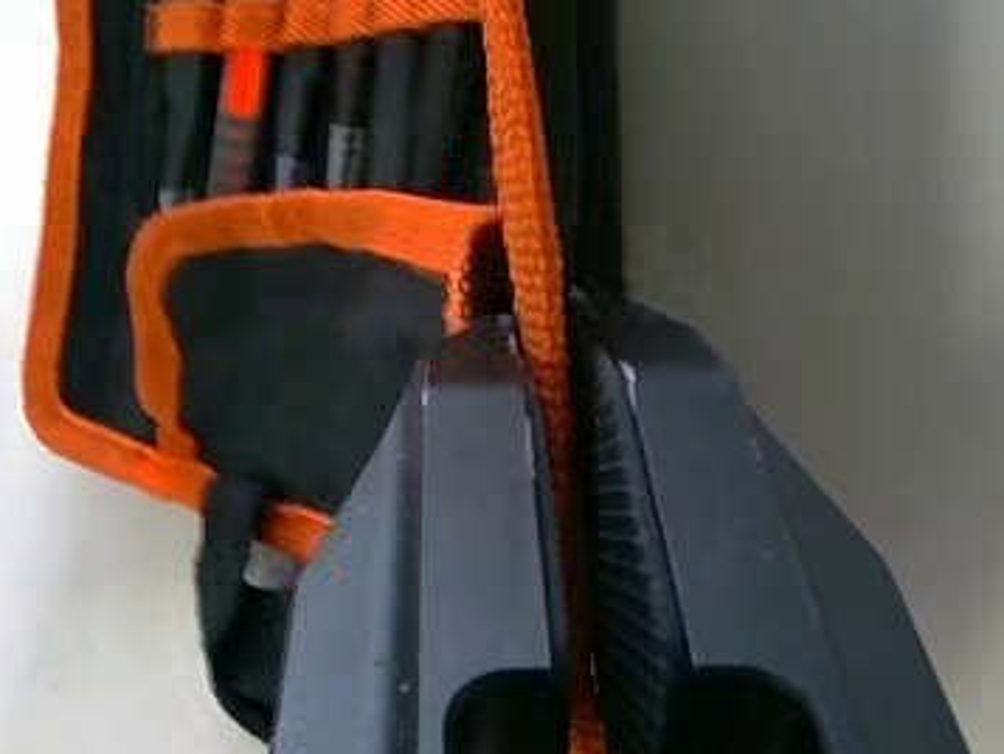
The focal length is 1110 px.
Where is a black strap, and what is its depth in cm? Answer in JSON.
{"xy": [246, 620], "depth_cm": 17.8}
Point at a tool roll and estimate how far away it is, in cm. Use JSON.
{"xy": [333, 150], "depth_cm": 17.5}
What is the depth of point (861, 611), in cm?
6.3
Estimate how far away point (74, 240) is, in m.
0.227
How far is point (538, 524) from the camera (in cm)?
6.5
